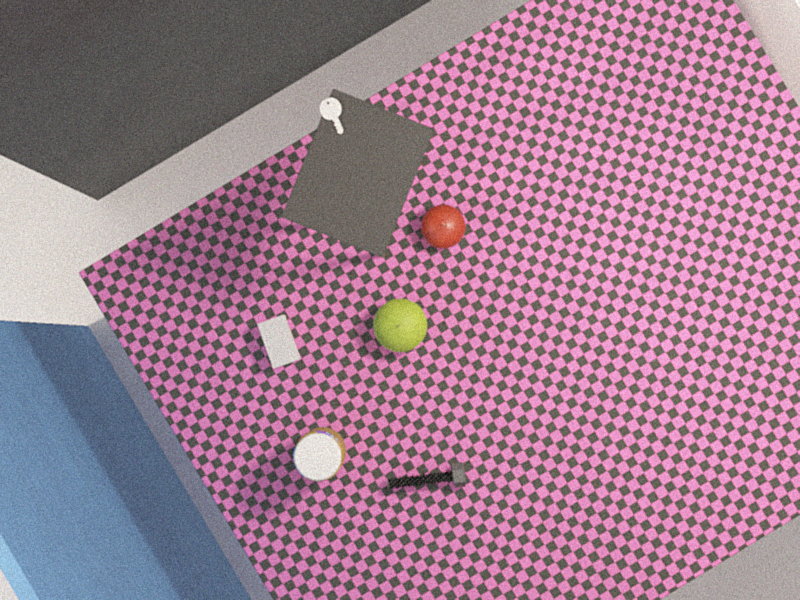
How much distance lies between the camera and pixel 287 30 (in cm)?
239.8

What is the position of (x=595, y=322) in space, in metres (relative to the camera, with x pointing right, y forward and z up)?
(0.286, 2.117, -0.033)

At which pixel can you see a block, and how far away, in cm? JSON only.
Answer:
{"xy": [279, 341], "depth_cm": 208.4}

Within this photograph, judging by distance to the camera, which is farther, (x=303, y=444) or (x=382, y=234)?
(x=303, y=444)

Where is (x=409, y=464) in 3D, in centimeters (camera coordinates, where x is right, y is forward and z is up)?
(1.4, 211.2, -24.0)

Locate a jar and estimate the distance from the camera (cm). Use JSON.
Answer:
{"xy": [319, 454], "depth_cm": 199.3}

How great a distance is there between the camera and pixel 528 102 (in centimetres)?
212.7

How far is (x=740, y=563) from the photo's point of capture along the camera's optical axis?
2.774m

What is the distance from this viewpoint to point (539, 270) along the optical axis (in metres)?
2.119

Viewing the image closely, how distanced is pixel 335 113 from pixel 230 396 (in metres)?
0.490

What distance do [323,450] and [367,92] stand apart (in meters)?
1.018

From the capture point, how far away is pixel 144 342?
83.44 inches

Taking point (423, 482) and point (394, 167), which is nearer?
point (394, 167)

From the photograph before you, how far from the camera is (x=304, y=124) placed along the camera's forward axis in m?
2.805

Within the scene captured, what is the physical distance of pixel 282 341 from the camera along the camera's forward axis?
6.839ft

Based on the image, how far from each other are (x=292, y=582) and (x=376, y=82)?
3.589 feet

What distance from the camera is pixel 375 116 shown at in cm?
185.7

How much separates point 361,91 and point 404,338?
88.9cm

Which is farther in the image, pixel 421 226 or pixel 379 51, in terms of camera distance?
pixel 379 51
